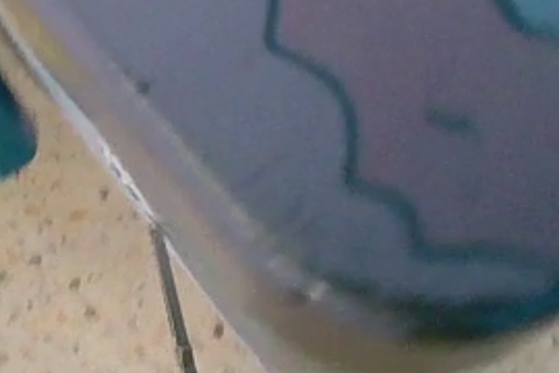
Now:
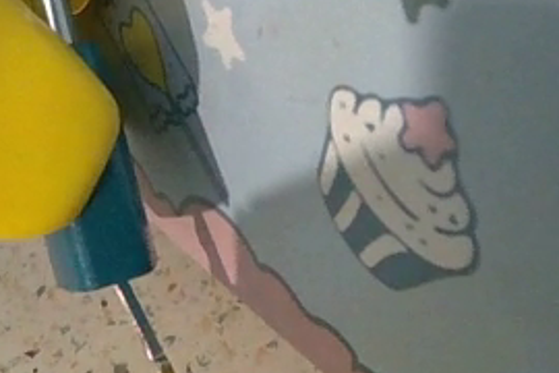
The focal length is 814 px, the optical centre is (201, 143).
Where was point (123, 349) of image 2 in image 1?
out of view
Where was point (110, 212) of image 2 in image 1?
moved
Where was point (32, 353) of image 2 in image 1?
out of view
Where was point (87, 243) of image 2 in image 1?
moved
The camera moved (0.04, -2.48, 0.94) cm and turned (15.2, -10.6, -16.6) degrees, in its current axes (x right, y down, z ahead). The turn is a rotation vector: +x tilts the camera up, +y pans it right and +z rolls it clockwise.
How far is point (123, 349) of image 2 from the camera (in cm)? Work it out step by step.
Same point in image 1: out of view, so can't triangulate
Depth by eye ≈ 17.5 cm
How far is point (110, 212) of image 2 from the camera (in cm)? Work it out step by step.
Same point in image 1: it moved, so can't triangulate
Depth by eye ≈ 8.2 cm
